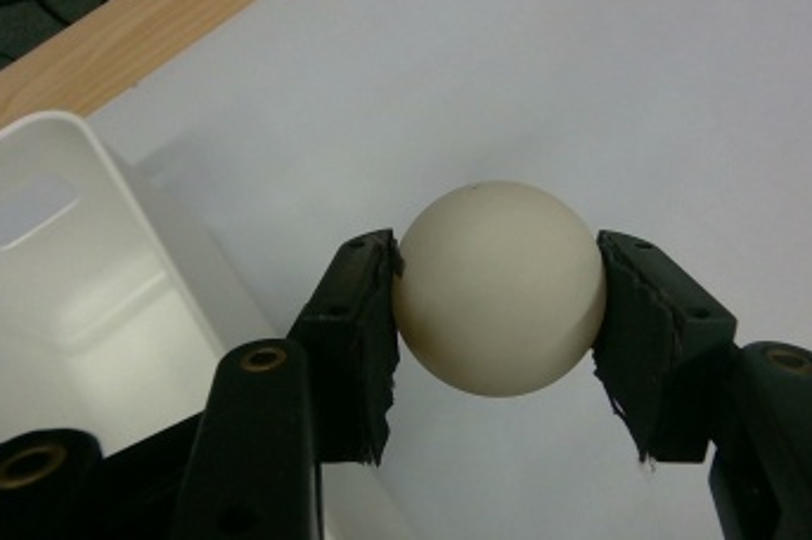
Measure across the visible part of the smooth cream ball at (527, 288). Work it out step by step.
True size: about 3.8 cm
Edges: (394, 288), (604, 288)
Size in pixels = 604 - 394 = 210 px
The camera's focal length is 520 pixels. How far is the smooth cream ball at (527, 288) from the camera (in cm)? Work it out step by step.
Depth = focal length * true size / size in pixels = 520 * 3.8 / 210 = 9.4 cm
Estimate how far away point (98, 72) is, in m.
0.332
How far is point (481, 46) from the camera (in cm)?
29.1
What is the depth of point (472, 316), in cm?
8.8
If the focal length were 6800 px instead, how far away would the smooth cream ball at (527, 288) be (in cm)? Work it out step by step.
Depth = focal length * true size / size in pixels = 6800 * 3.8 / 210 = 123.0 cm
